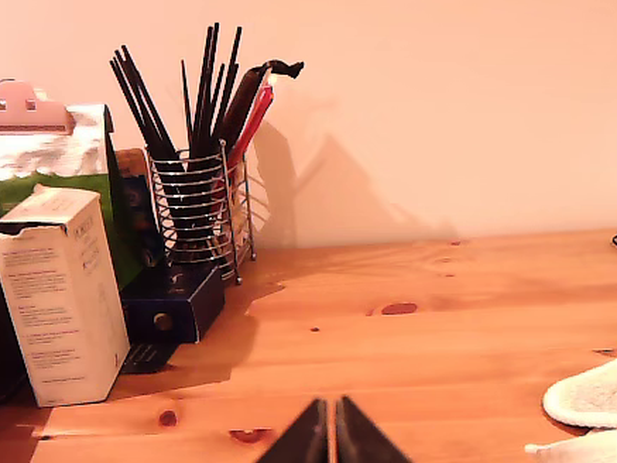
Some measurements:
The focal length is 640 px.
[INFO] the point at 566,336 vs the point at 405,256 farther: point at 405,256
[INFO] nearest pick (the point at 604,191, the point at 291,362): point at 291,362
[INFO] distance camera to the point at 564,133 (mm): 787
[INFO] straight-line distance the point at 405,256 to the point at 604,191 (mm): 290
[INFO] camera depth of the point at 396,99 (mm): 786
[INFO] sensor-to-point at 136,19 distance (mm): 779
